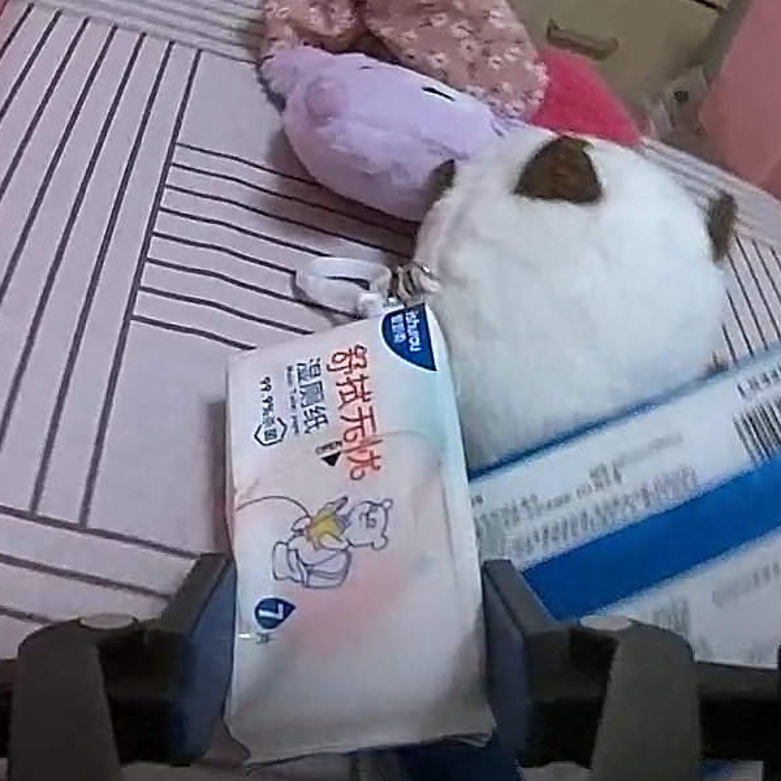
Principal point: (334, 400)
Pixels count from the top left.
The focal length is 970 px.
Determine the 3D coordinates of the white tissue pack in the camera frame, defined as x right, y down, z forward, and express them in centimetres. [0.0, 1.7, 15.7]
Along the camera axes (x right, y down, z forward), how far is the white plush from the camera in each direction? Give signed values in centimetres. [4.5, -0.9, 19.1]
